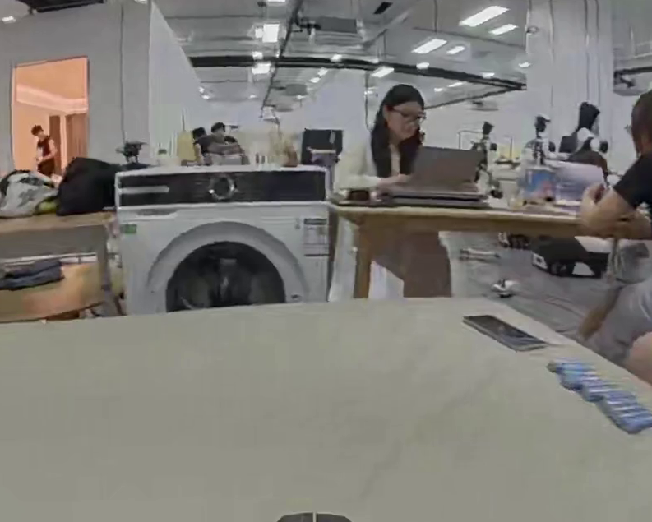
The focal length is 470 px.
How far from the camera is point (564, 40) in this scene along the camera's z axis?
5.388 metres

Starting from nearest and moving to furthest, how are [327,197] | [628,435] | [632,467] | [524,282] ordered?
1. [632,467]
2. [628,435]
3. [327,197]
4. [524,282]

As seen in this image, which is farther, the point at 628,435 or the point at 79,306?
the point at 79,306

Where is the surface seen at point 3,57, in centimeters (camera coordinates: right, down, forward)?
(-417.5, -281.2, 488.2)

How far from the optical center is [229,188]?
122.3cm

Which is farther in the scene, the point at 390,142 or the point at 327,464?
the point at 390,142

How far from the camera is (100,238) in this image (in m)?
1.345

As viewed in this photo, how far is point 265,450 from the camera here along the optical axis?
17.79 inches

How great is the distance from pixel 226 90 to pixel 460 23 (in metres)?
4.220

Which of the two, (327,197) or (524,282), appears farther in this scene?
(524,282)

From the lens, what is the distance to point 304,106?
25.251ft

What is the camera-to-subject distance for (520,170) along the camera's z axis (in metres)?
1.651

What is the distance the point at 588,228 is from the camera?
1323 millimetres

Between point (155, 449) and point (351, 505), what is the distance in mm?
214

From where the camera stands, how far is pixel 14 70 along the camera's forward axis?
16.299ft

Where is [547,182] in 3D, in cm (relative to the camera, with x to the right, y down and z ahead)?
(81.9, -30.4, 161.3)

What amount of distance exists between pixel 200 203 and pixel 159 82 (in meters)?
5.733

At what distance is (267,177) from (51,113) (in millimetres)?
6025

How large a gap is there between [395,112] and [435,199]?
2.552 ft

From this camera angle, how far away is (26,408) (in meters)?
0.497

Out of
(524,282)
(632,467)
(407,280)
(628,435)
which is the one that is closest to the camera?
(632,467)

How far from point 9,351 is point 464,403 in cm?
74.1

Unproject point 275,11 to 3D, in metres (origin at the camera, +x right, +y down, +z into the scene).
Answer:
(-0.831, -4.357, 7.420)
